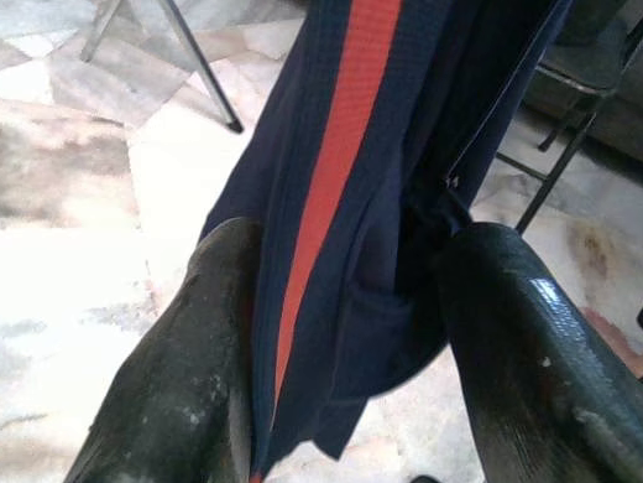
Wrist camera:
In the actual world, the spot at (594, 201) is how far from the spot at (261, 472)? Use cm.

127.3 cm

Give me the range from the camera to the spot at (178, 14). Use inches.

I'd say 37.3 in.

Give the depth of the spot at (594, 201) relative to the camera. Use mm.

Maybe 1166 mm.

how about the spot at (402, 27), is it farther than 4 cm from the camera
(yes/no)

yes

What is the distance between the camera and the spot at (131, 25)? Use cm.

About 123.4 cm.

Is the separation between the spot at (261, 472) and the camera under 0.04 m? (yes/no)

no

